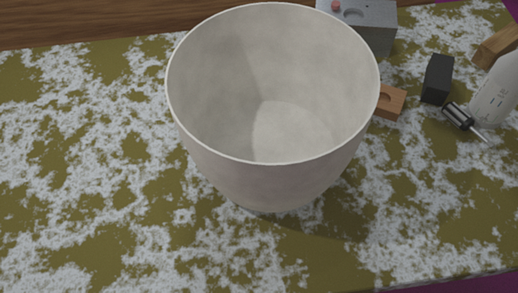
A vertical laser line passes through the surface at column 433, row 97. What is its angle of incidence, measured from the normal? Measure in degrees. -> 90 deg
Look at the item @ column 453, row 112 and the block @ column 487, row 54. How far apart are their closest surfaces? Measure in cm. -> 11.4 cm
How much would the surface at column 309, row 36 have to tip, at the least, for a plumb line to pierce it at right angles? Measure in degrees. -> 88 deg
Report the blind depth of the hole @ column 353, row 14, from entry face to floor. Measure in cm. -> 0.7 cm
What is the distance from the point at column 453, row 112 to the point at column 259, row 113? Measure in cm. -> 30.7 cm
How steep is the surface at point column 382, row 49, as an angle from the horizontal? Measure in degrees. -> 90 deg
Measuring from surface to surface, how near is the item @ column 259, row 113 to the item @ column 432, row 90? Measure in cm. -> 15.1 cm
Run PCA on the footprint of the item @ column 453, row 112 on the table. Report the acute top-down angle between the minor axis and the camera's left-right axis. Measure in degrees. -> 31 deg
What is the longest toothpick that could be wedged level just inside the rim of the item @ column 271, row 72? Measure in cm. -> 25.0 cm
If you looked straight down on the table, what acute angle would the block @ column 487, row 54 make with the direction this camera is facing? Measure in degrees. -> 55 deg
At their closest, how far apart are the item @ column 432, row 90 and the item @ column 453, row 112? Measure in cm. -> 0.6 cm
